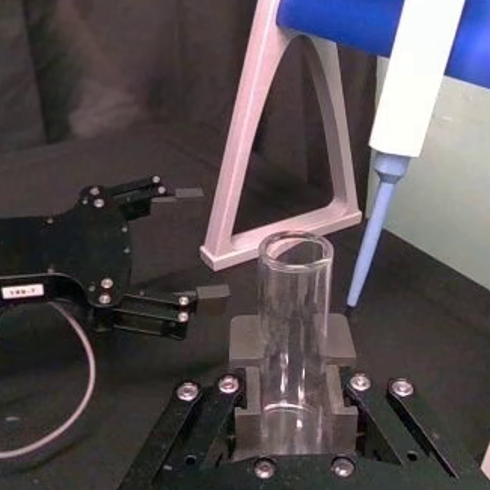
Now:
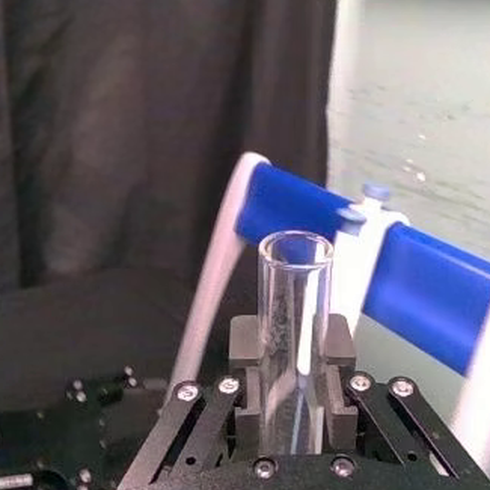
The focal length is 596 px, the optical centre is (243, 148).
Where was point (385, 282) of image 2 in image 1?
[478, 28]
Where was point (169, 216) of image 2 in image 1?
[203, 63]
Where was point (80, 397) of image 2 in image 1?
[98, 203]
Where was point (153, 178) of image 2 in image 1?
[182, 19]
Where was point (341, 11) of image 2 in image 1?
out of view
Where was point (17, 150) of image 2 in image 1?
out of view
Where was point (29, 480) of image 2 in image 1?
[39, 289]
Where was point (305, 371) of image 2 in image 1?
moved
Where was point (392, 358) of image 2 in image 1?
[457, 211]
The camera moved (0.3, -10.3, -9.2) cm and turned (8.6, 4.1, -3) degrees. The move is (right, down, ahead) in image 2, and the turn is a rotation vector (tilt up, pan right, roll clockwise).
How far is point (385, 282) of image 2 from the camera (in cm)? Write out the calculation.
In image 1: (478, 28)
Lens distortion: small
With the camera's turn undone = (478, 28) rotated by (-8.6, -4.1, 3) degrees = (430, 132)
Disparity in y = 132 - 282 = -150 px
Pixels from centre = 132 - 148 = -16 px
Depth = (focal length · move down - pixels from centre · move ahead) / disparity = (596 · (-10.3) - (-16) · (-9.2)) / (-150) = (-6138.8 - 147.2) / (-150) = -6286 / (-150) = 41.9 cm
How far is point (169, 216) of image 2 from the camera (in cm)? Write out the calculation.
In image 1: (203, 63)
Lens distortion: small
With the camera's turn undone = (203, 63) rotated by (-8.6, -4.1, 3) degrees = (163, 150)
Disparity in y = 150 - 216 = -66 px
Pixels from centre = 150 - 148 = 2 px
Depth = (focal length · move down - pixels from centre · move ahead) / disparity = (596 · (-10.3) - 2 · (-9.2)) / (-66) = (-6138.8 - (-18.4)) / (-66) = -6120.4 / (-66) = 92.7 cm
